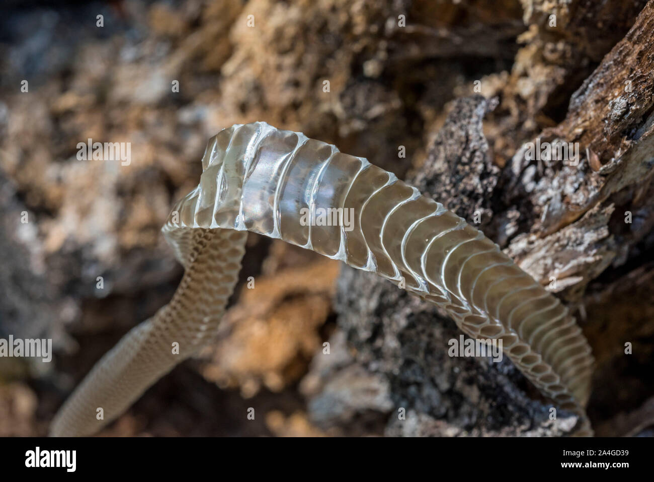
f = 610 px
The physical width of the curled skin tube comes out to 18 millimetres.
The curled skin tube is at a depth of 97 millimetres.
